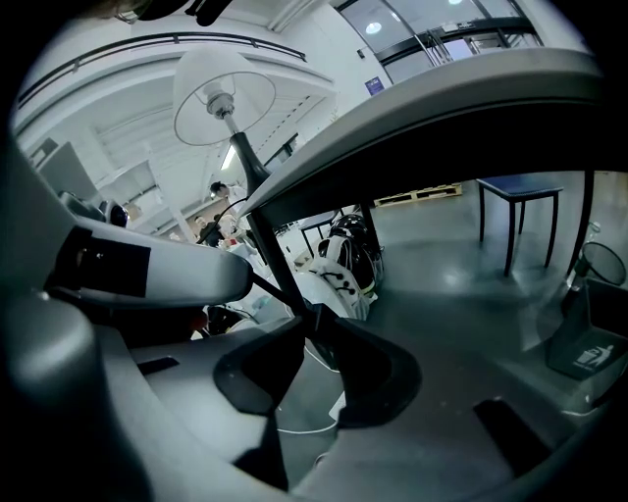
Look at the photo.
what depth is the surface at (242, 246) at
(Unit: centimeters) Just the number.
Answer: 194.4
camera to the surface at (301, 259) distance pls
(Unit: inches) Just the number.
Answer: 87.4
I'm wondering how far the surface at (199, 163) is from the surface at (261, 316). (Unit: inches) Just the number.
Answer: 148.5
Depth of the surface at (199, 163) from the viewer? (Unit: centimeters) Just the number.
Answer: 268.0
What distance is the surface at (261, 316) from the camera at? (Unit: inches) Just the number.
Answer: 45.9
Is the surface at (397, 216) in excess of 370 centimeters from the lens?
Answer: no
